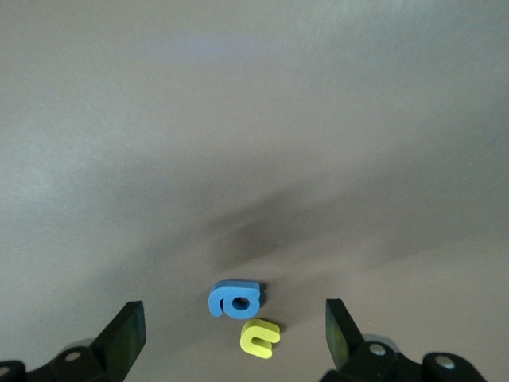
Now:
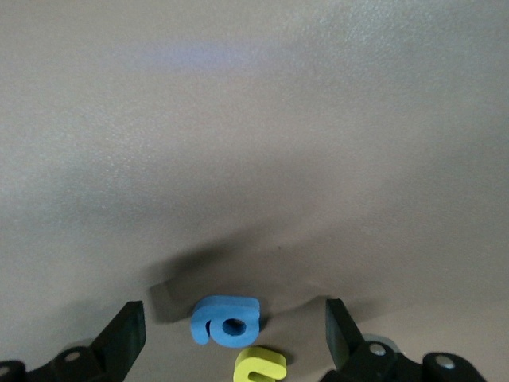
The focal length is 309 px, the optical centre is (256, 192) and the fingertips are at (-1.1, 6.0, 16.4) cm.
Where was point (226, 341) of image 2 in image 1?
[235, 314]
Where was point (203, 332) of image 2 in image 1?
[218, 307]
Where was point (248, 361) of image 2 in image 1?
[251, 329]
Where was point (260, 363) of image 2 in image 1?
[260, 330]
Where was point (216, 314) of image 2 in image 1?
[227, 294]
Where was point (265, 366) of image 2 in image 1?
[264, 333]
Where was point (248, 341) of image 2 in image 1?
[251, 314]
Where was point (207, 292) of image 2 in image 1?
[217, 272]
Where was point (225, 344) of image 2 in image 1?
[234, 317]
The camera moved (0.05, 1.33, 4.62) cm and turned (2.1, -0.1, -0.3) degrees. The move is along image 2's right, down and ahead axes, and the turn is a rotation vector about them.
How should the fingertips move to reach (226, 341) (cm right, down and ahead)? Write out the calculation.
In image 1: (235, 314)
Lens distortion: small
Corrected for the turn = (235, 314) rotated by (-2.1, 0.1, 0.3) degrees = (235, 327)
Shift in y = 327 - 341 = -14 px
Pixels from centre = 327 - 192 = 135 px
Depth = (focal length · move down - pixels from centre · move ahead) / shift = (309 · 1.33 - 135 · 4.62) / (-14) = (410.97 - 623.7) / (-14) = -212.73 / (-14) = 15.2 cm
Right of the camera = (x - centre x) · depth / focal length = (226 - 256) · 15.2 / 309 = -1.5 cm
Down from the camera = (y - centre y) · depth / focal length = (341 - 192) · 15.2 / 309 = 7.3 cm
Offset = (right, down, depth) - fingertips = (-1.5, 7.3, 15.2) - (-1.1, 6.0, 16.4) = (-0.4, 1.3, -1.2) cm
Between the fingers? maybe
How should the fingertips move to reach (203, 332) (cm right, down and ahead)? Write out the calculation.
In image 1: (218, 307)
Lens distortion: small
Corrected for the turn = (218, 307) rotated by (-2.1, 0.1, 0.3) degrees = (217, 320)
Shift in x = 217 - 203 = 14 px
Pixels from centre = 217 - 256 = -39 px
Depth = (focal length · move right - pixels from centre · move ahead) / shift = (309 · 0.05 - (-39) · 4.62) / 14 = (15.45 - (-180.18)) / 14 = 195.63 / 14 = 14.0 cm
Right of the camera = (x - centre x) · depth / focal length = (203 - 256) · 14.0 / 309 = -2.4 cm
Down from the camera = (y - centre y) · depth / focal length = (332 - 192) · 14.0 / 309 = 6.3 cm
Offset = (right, down, depth) - fingertips = (-2.4, 6.3, 14.0) - (-1.1, 6.0, 16.4) = (-1.3, 0.3, -2.4) cm
Between the fingers? yes
